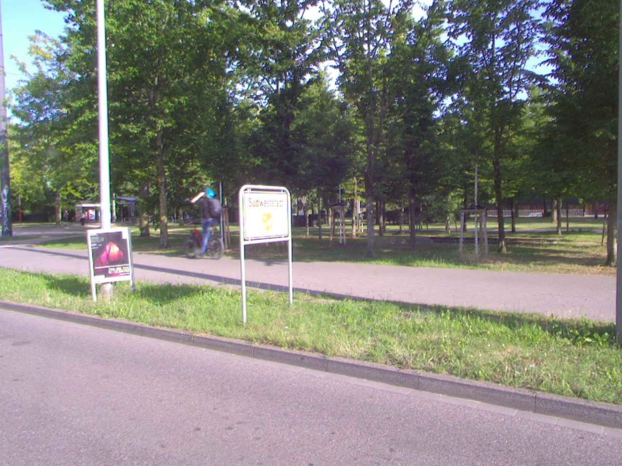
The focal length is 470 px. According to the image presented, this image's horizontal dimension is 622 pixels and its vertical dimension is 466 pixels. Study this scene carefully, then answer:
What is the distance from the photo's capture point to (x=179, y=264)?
12614 millimetres

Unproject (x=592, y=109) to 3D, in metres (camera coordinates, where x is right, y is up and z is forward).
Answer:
(5.92, 2.50, 9.49)

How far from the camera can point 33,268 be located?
12628mm

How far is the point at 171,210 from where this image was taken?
21294 mm

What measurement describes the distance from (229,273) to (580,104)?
8115 millimetres

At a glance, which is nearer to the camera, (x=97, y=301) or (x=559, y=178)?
(x=97, y=301)

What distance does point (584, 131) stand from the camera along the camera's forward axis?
9.53 m

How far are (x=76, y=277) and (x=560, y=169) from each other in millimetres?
10803

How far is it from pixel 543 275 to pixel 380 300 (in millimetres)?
3853

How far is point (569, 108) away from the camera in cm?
920

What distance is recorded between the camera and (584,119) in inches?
364

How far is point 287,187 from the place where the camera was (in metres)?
15.0

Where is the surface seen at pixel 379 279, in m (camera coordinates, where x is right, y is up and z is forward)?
(1.33, -0.87, 9.12)

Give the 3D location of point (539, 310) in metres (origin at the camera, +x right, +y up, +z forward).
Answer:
(3.08, -1.01, 6.19)

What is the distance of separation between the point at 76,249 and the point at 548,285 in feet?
53.9

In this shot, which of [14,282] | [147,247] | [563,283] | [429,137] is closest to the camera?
[563,283]

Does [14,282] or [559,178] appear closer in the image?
[559,178]

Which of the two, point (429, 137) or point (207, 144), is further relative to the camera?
point (207, 144)

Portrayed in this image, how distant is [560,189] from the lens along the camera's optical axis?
408 inches

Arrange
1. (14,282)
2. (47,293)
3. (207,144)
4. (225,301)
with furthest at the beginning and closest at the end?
(207,144) → (14,282) → (47,293) → (225,301)

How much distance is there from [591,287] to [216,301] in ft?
20.0

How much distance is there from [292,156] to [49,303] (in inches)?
313

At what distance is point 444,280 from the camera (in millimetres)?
8658
